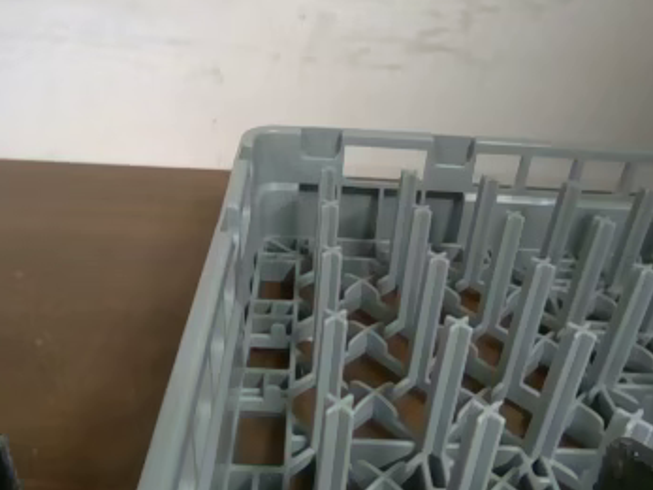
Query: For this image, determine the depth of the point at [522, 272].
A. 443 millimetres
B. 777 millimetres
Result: A.
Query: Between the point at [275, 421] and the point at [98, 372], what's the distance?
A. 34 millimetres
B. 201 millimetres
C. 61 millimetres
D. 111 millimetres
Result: D.
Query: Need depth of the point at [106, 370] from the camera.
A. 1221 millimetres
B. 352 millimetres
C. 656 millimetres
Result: B.
